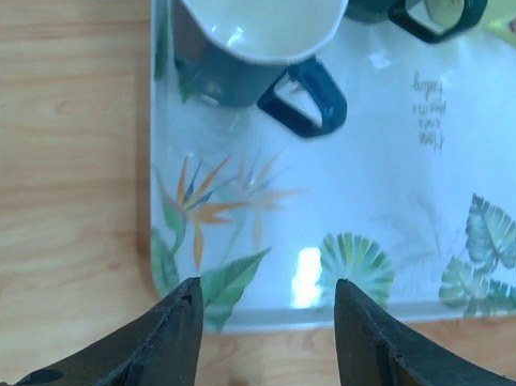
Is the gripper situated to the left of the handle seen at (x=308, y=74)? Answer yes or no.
yes
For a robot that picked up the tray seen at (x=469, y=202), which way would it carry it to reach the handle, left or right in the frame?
left
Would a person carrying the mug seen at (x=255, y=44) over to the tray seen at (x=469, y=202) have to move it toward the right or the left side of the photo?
right
